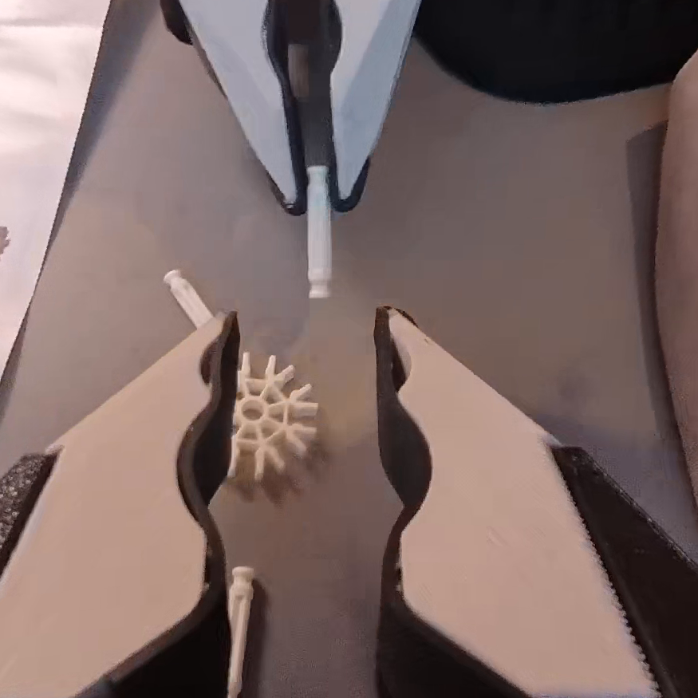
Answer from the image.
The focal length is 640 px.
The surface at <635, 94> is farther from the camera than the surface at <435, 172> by two inches.
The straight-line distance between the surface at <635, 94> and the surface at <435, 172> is four inches.
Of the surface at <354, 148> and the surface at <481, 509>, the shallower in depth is the surface at <481, 509>.
